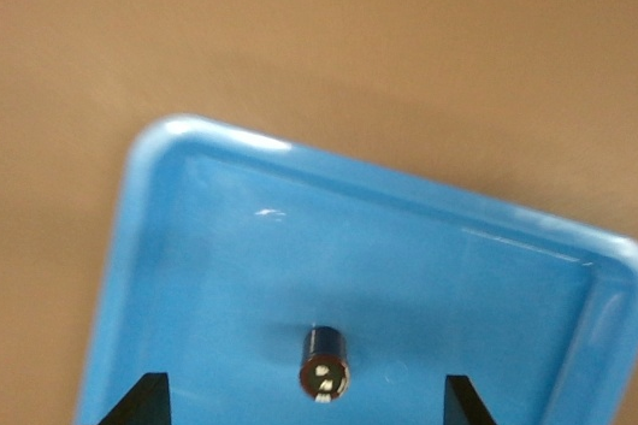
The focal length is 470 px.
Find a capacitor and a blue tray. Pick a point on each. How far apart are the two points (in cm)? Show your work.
Capacitor: pixel (325, 376), depth ≈ 26.8 cm
Blue tray: pixel (253, 237), depth ≈ 30.1 cm
Gap across the image ≈ 9.2 cm
Depth gap = 30.1 - 26.8 = 3.3 cm
Total distance = sqrt(gap across the image^2 + depth gap^2) = sqrt(9.2^2 + 3.3^2) = 9.8 cm
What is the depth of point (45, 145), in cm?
28.9
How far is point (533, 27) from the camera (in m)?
0.284
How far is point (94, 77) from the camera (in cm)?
28.3
